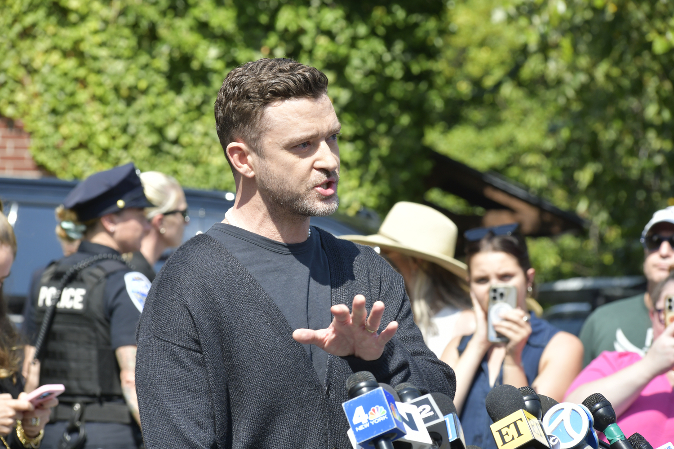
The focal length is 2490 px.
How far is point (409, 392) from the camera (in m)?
5.332
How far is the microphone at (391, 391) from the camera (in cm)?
504.4
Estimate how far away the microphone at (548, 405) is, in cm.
553.6
